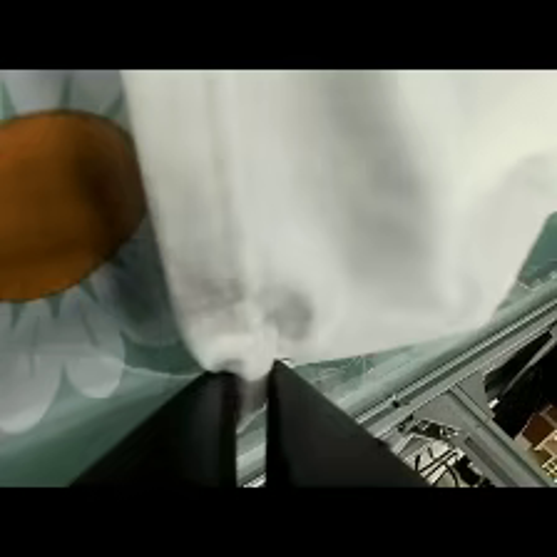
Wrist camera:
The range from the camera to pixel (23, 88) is 8.5 cm.
